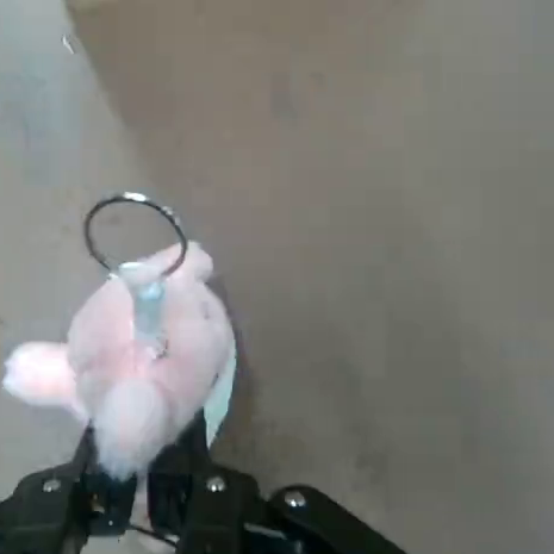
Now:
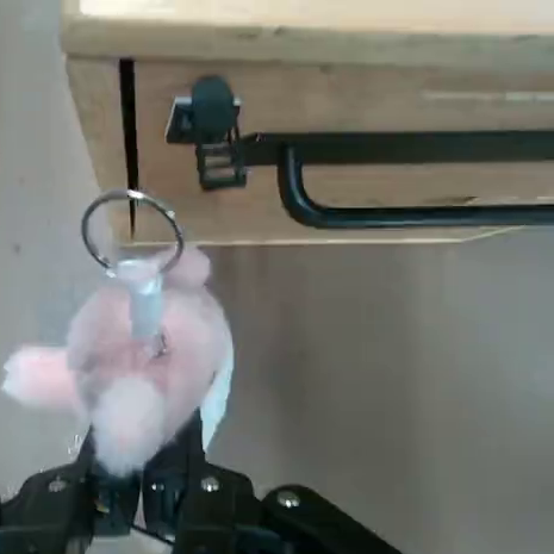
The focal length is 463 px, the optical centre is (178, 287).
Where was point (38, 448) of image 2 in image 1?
[24, 252]
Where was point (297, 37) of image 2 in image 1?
out of view
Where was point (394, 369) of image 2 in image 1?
[442, 74]
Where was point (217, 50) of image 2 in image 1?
out of view
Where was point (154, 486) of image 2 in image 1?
moved
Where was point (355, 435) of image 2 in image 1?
[418, 157]
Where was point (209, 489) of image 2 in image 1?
on the gripper
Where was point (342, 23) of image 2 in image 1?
out of view
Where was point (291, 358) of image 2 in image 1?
[310, 87]
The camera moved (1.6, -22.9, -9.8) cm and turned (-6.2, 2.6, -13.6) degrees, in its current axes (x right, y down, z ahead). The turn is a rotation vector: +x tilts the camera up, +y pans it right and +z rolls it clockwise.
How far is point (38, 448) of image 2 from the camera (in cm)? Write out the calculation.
Match in image 1: (24, 252)
Lens distortion: small
Corrected for the turn = (24, 252) rotated by (6.2, -2.6, 13.6) degrees = (16, 161)
Shift in y = 161 - 448 = -287 px
Pixels from centre = 161 - 287 = -126 px
Depth = (focal length × move down - pixels from centre × move ahead) / shift = (463 × (-22.9) - (-126) × (-9.8)) / (-287) = (-10602.7 - 1234.8) / (-287) = -11837.5 / (-287) = 41.2 cm
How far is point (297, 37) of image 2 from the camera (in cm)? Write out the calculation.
Match in image 1: out of view, so can't triangulate
Estimated depth ≈ 10.9 cm
